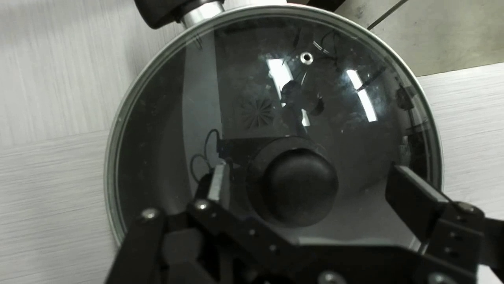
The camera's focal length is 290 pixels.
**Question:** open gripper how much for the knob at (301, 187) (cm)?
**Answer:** 4.3 cm

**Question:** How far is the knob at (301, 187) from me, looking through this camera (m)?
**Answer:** 0.170 m

